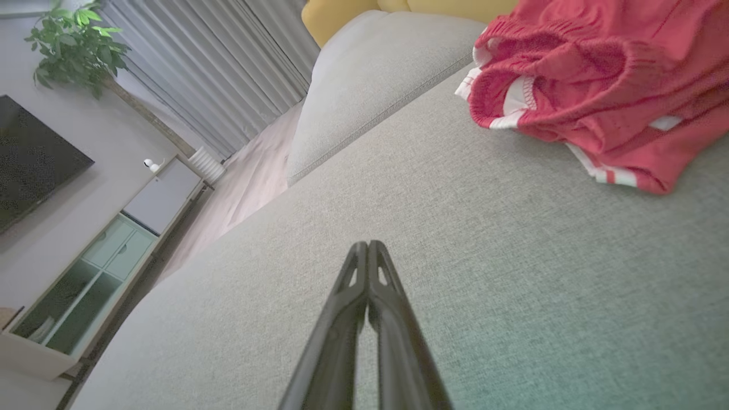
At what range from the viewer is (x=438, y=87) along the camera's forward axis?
1.237 ft

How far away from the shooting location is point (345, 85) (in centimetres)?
71.9

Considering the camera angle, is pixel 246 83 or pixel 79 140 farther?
pixel 246 83

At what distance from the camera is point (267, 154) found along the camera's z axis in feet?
8.47

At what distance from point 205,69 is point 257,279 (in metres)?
4.02

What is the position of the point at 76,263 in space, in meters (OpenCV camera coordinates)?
(-1.829, 0.228, 1.697)

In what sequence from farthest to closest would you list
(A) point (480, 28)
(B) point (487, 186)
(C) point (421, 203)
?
1. (A) point (480, 28)
2. (C) point (421, 203)
3. (B) point (487, 186)

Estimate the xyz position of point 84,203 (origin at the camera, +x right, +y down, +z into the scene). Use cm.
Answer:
(-226.9, -19.8, 216.9)

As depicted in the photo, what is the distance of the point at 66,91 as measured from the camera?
2431 mm

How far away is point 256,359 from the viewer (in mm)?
221

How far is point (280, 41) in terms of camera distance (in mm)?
3176

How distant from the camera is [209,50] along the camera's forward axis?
3183 mm

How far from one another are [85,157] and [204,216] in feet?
3.48

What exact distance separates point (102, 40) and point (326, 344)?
12.532ft

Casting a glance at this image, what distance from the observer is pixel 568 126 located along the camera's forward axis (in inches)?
6.17

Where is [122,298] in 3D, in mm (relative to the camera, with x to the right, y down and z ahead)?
(-1638, 481, 1834)

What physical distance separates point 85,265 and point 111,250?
178 millimetres

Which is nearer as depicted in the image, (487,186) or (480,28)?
(487,186)

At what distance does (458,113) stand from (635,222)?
18.8 centimetres

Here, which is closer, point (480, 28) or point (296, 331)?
point (296, 331)

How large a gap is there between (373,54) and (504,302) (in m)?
0.81

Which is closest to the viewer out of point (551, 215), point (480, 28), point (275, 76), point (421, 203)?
point (551, 215)

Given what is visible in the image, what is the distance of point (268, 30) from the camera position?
10.178 feet
